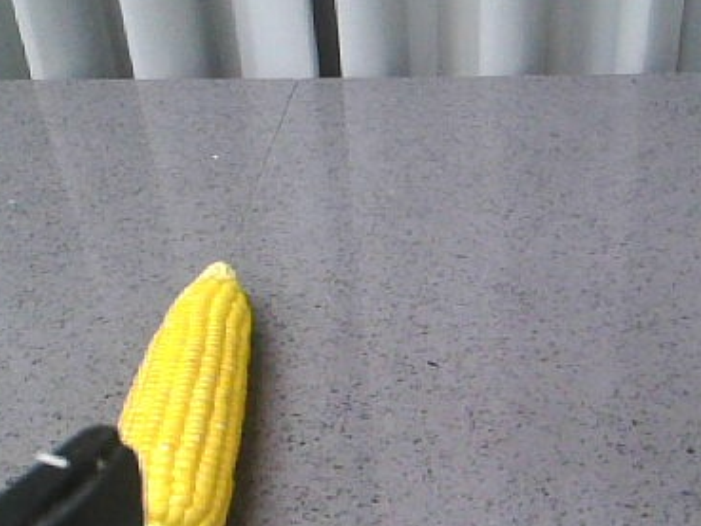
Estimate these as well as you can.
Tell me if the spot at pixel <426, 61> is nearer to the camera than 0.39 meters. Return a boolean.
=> False
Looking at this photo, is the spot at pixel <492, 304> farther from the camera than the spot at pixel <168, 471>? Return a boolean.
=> True
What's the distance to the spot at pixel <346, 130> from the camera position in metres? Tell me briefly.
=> In this image, the depth of the spot at pixel <346, 130> is roughly 0.684 meters.
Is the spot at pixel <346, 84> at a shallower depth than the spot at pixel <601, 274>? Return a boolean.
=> False
